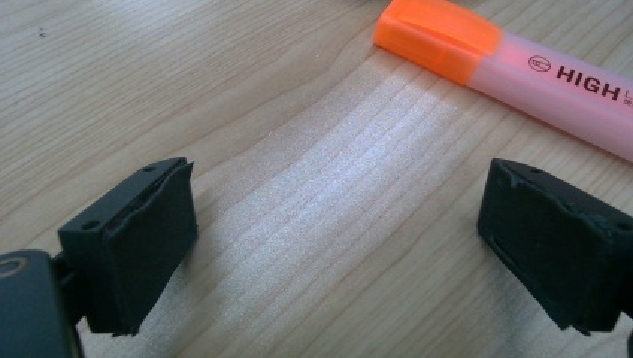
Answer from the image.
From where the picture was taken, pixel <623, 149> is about 10 cm away.
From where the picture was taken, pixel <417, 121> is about 11 cm away.
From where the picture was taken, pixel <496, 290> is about 9 cm away.
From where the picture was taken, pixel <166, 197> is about 8 cm away.
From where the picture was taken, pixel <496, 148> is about 11 cm away.
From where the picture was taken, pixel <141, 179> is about 7 cm away.
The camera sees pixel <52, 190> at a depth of 10 cm.
